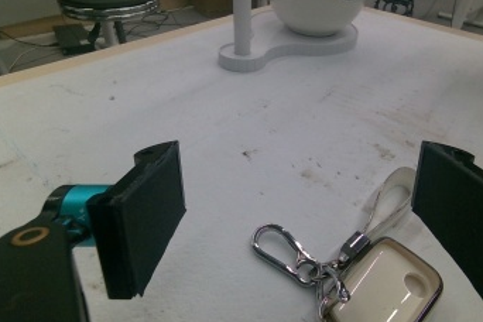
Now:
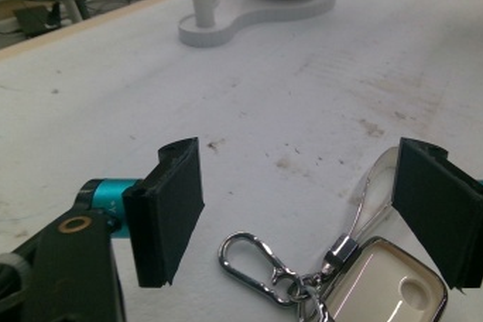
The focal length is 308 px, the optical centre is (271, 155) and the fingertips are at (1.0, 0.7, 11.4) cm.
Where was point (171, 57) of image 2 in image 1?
[211, 78]
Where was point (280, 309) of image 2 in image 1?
[302, 288]
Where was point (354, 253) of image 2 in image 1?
[366, 247]
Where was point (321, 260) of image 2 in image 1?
[337, 251]
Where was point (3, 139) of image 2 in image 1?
[71, 133]
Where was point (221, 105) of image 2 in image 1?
[253, 121]
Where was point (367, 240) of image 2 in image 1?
[378, 239]
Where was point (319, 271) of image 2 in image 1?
[336, 259]
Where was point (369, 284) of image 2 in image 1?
[378, 274]
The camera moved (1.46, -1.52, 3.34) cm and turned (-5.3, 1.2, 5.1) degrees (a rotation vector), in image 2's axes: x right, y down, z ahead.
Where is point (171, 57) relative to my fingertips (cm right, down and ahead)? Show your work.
Same point in image 1: (211, 78)
Lens distortion: small
With the camera's turn undone = (211, 78) rotated by (5.3, -1.2, -5.1) degrees = (194, 53)
Disparity in x = 194 − 171 = 23 px
Pixels from centre = 194 − 271 = -77 px
Depth = (focal length × move right − pixels from centre × move ahead) ÷ disparity = (308 × 1.46 − (-77) × 3.34) ÷ 23 = (449.68 − (-257.18)) ÷ 23 = 706.86 ÷ 23 = 30.7 cm
Right of the camera = (x − centre x) × depth ÷ focal length = (171 − 271) × 30.7 ÷ 308 = -10.0 cm
Down from the camera = (y − centre y) × depth ÷ focal length = (57 − 155) × 30.7 ÷ 308 = -9.8 cm
From the fingertips = (right, down, depth) − fingertips = (-10.0, -9.8, 30.7) − (1.0, 0.7, 11.4) = (-11.0, -10.5, 19.3) cm
Would the fingertips close on that exact spot? no
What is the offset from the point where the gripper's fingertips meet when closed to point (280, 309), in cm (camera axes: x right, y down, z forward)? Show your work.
Same point in image 1: (302, 288)
Lens distortion: small
With the camera's turn undone = (302, 288) rotated by (5.3, -1.2, -5.1) degrees = (305, 252)
Disparity in y = 252 − 309 = -57 px
Pixels from centre = 252 − 155 = 97 px
Depth = (focal length × move down − pixels from centre × move ahead) ÷ disparity = (308 × (-1.52) − 97 × 3.34) ÷ (-57) = (-468.16 − 323.98) ÷ (-57) = -792.14 ÷ (-57) = 13.9 cm
Right of the camera = (x − centre x) × depth ÷ focal length = (280 − 271) × 13.9 ÷ 308 = 0.4 cm
Down from the camera = (y − centre y) × depth ÷ focal length = (309 − 155) × 13.9 ÷ 308 = 6.9 cm
From the fingertips = (right, down, depth) − fingertips = (0.4, 6.9, 13.9) − (1.0, 0.7, 11.4) = (-0.6, 6.2, 2.5) cm
Would the fingertips close on that exact spot? no
